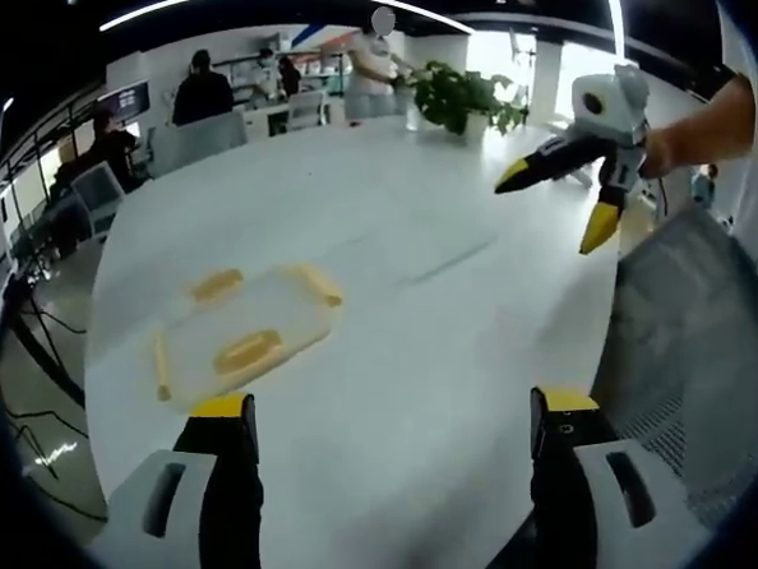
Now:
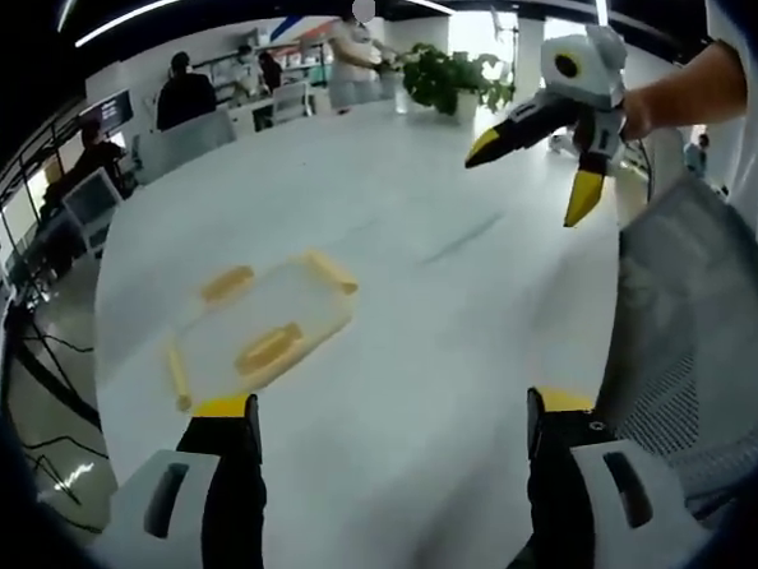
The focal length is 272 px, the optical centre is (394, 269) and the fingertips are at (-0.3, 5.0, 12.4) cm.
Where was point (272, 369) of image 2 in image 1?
[250, 371]
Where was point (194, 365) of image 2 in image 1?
[178, 359]
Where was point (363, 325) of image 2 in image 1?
[343, 338]
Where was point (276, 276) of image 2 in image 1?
[265, 282]
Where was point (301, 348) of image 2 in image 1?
[281, 354]
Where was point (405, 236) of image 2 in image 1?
[398, 253]
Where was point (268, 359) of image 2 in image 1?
[247, 361]
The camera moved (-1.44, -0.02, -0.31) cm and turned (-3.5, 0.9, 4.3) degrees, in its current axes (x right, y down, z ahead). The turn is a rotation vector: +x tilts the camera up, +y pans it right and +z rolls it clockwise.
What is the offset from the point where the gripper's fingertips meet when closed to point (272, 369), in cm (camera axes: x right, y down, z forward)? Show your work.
Match in image 1: (250, 371)
Lens distortion: too large to triangulate
Depth ≈ 18.3 cm
Right of the camera ≈ -9.4 cm
Down from the camera ≈ 7.6 cm
Offset = (right, down, depth) − fingertips = (-9.4, 7.6, 18.3) − (-0.3, 5.0, 12.4) = (-9.1, 2.6, 5.9) cm
Between the fingers? no
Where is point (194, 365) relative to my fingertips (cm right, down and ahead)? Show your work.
Match in image 1: (178, 359)
Lens distortion: too large to triangulate
Depth ≈ 18.9 cm
Right of the camera ≈ -18.5 cm
Down from the camera ≈ 8.9 cm
Offset = (right, down, depth) − fingertips = (-18.5, 8.9, 18.9) − (-0.3, 5.0, 12.4) = (-18.2, 3.9, 6.5) cm
Between the fingers? no
